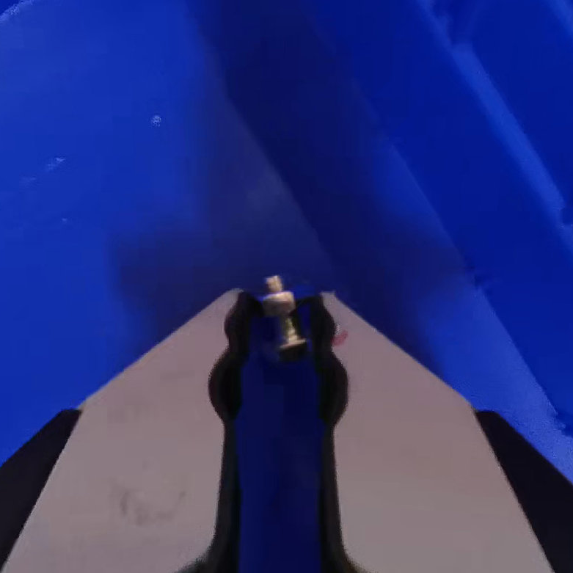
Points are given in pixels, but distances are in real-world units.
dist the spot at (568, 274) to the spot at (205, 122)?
10 centimeters.
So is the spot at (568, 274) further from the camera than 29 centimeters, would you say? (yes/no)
No.
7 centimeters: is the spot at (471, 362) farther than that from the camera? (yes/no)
Yes.
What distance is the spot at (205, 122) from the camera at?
17 centimeters.
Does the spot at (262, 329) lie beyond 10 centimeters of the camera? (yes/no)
Yes.
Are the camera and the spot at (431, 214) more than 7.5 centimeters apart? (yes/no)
Yes.
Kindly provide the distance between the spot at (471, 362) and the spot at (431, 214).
4 centimeters.
